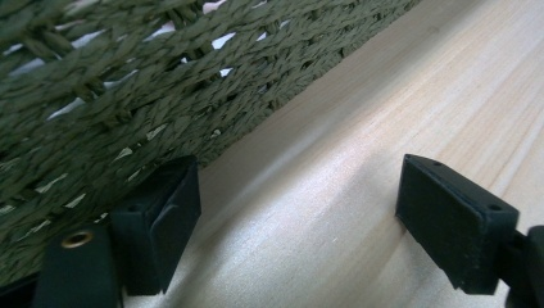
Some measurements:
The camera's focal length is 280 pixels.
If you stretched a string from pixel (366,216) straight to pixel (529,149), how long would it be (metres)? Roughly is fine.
I get 0.08 metres.
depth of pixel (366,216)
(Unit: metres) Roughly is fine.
The depth is 0.10 metres.
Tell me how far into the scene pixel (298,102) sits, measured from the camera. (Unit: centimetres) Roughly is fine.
That's 11 centimetres.
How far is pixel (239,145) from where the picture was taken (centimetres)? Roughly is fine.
Maybe 10 centimetres.
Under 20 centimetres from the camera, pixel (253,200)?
yes
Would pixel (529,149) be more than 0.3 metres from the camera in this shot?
no
